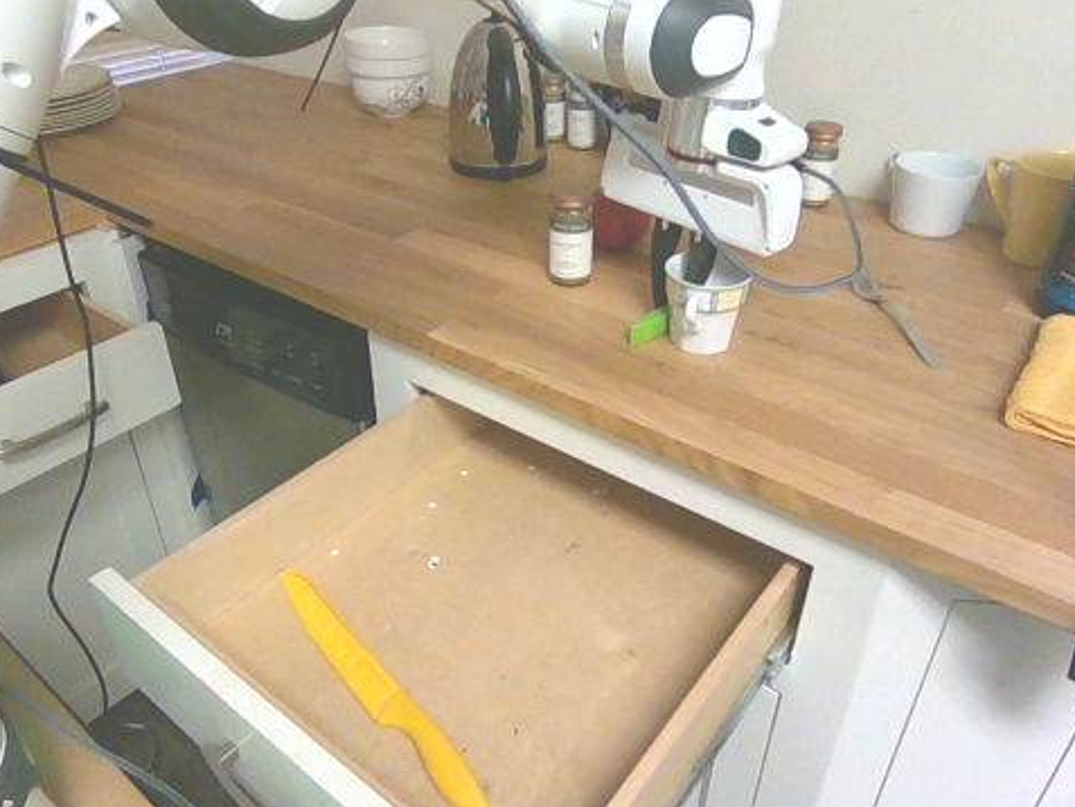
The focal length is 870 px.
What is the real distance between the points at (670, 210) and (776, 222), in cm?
11.1
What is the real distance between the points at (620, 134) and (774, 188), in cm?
17.1
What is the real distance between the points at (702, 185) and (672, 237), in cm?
6.8
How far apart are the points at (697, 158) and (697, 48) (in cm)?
13.7
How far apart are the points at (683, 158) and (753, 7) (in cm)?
14.1
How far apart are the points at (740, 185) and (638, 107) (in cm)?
13.5
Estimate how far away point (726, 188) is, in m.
0.769
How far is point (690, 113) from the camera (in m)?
0.740
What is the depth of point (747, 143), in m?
0.722
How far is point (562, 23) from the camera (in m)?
0.695
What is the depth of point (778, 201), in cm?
72.9
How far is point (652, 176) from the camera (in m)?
0.821
